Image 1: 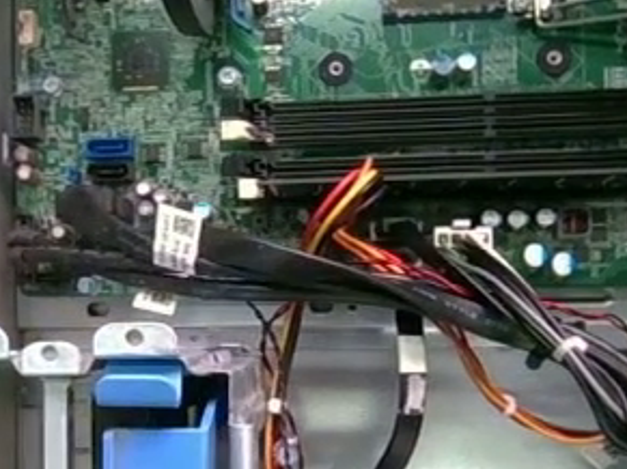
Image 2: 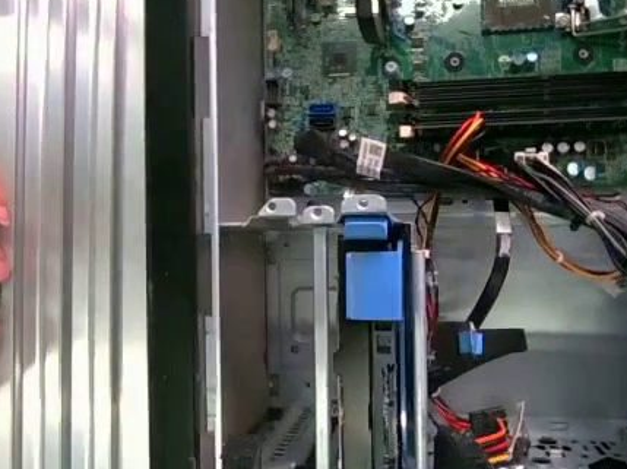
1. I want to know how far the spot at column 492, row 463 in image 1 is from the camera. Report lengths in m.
0.319
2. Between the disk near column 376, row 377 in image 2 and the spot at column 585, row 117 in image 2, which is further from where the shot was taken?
spot at column 585, row 117 in image 2
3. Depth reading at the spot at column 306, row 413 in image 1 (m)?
0.321
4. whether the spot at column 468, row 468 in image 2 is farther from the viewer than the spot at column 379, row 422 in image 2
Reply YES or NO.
NO.
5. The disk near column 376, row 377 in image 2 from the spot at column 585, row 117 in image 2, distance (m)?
0.209
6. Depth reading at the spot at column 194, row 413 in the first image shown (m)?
0.179
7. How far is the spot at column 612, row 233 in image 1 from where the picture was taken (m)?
0.311
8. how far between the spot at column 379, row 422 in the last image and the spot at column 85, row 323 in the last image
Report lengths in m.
0.269
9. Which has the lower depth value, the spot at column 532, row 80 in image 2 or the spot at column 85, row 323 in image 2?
spot at column 532, row 80 in image 2
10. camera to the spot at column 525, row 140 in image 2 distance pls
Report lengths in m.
0.338
